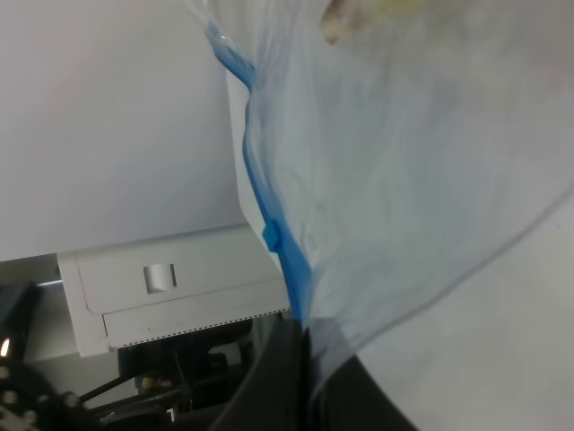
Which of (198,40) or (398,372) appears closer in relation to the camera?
(398,372)

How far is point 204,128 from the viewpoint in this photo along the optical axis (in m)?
0.738

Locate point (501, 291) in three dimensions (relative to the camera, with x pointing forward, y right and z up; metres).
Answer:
(0.241, 0.096, -0.032)

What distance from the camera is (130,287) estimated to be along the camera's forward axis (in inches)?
47.00

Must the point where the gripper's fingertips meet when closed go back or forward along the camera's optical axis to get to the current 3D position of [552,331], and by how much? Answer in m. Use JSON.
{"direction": "forward", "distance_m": 0.095}

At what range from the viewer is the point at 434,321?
0.299 metres

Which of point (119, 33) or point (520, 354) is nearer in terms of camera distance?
point (520, 354)

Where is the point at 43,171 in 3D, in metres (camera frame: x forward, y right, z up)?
(0.714, -0.316, 0.062)

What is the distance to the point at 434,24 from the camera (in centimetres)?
26.1

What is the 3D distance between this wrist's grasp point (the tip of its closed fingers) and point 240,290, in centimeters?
115.8

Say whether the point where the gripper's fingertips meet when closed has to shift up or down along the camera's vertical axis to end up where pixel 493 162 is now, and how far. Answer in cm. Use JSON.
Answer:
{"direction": "up", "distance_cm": 5.5}

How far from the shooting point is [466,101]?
247 mm

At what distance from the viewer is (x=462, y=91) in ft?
0.815

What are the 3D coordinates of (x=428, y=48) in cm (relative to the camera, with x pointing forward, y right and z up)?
(26.9, 7.1, 8.4)

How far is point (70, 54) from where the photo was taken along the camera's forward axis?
0.654m

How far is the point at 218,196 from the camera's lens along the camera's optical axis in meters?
0.792

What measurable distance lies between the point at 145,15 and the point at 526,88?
0.550 m

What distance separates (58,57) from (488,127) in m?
0.571

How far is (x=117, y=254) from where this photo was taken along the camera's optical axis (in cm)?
114.9

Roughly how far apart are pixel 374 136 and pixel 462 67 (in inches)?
3.75

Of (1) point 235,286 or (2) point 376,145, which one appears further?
(1) point 235,286

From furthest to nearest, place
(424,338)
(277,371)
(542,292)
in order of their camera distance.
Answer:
1. (424,338)
2. (542,292)
3. (277,371)

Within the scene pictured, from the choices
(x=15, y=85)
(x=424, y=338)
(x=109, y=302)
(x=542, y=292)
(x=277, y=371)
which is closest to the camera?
(x=277, y=371)

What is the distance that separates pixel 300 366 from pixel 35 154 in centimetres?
69.5

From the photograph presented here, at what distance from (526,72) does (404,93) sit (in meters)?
0.092

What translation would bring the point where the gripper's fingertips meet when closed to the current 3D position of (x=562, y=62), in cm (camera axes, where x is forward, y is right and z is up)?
(7.2, 9.3, 8.6)

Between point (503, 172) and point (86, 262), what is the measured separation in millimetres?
1051
